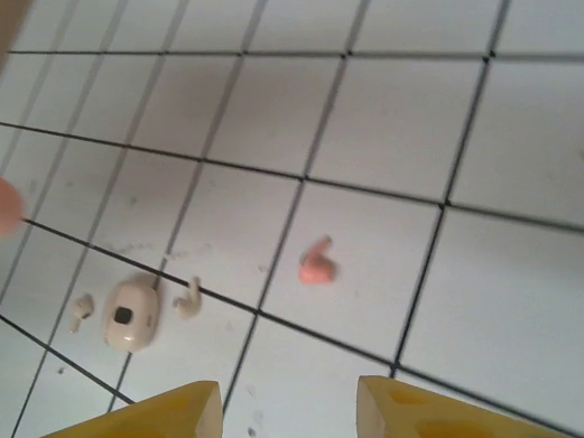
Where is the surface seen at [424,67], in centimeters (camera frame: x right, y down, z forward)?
(8.9, -10.2, 30.5)

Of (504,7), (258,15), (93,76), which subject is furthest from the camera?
(93,76)

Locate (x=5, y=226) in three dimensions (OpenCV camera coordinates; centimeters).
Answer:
(-9.9, 0.3, 14.8)

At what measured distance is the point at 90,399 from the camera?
349mm

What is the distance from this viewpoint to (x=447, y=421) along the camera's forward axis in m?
0.069

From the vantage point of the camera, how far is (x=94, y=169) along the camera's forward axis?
0.433 metres

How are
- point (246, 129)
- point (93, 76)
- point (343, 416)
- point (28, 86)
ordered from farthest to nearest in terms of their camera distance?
point (28, 86) > point (93, 76) > point (246, 129) > point (343, 416)

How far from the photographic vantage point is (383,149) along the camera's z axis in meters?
0.300

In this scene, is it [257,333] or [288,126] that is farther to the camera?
[288,126]

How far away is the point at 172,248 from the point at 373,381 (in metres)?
0.296

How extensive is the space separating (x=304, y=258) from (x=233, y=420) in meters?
0.118

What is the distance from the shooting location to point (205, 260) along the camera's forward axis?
1.111 feet

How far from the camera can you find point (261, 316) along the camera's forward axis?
0.995 ft

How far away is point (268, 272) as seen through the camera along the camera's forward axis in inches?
12.23

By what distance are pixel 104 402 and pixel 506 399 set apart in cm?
29.0

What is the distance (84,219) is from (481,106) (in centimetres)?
35.3

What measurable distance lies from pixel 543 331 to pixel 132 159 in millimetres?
353

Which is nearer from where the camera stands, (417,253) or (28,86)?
(417,253)

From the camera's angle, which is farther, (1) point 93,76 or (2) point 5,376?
(1) point 93,76

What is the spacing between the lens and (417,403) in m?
0.075

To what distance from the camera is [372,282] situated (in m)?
0.275

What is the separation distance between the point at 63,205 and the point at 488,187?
38.9 centimetres

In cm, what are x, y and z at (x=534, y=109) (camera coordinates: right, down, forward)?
(14.1, -6.4, 26.4)
